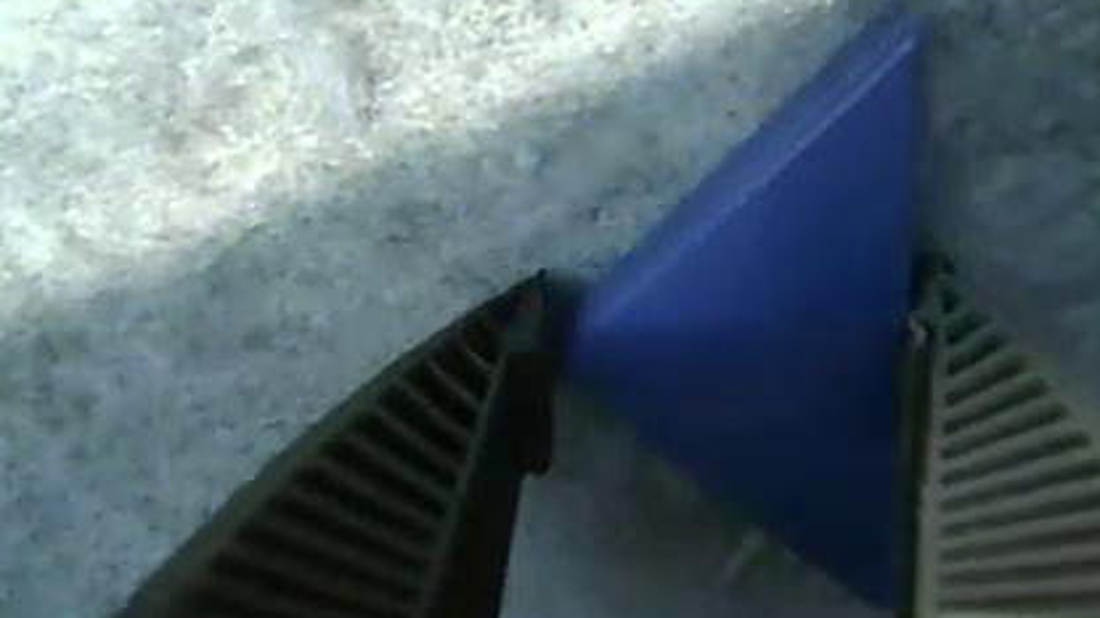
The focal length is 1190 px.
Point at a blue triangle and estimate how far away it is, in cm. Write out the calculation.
Position in the image: (785, 330)
Edge pixels: (587, 288), (910, 308)
Apparent size = sqrt((910 - 587)^2 + (308 - 288)^2) = 324 px
True size: about 3.1 cm
Distance = focal length * true size / apparent size = 1190 * 3.1 / 324 = 11.4 cm
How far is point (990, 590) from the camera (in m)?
0.083
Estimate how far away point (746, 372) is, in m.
0.118
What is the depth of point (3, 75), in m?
0.107
